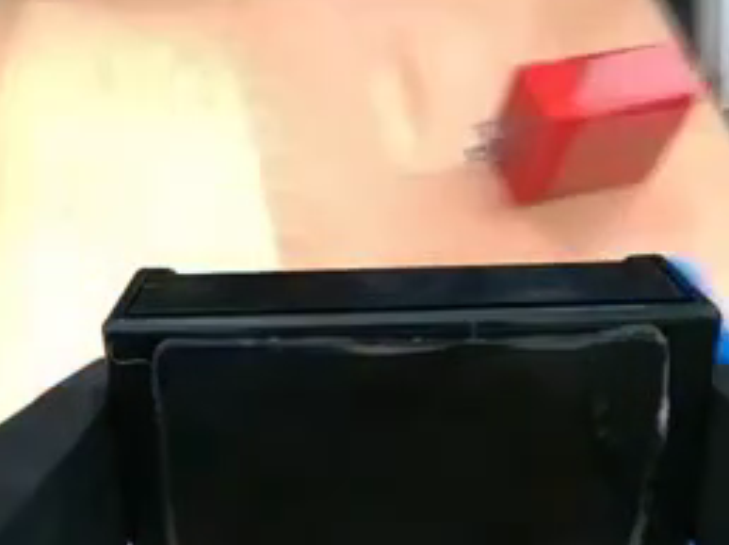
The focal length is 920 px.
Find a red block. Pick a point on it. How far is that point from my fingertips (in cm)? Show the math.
Where the fingertips would meet: at (397, 387), depth ≈ 11.0 cm
Red block: at (597, 105), depth ≈ 29.2 cm
Forward = object depth - fingertip depth = 29.2 - 11.0 = 18.2 cm
Right of the fingertips ≈ 8.1 cm
Down from the fingertips ≈ -5.8 cm
Total distance = sqrt(forward^2 + right^2 + down^2) = sqrt(18.2^2 + 8.1^2 + (-5.8)^2) = 20.7 cm
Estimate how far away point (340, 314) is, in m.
0.093
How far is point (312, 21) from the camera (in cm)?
36.3
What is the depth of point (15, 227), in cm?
29.3
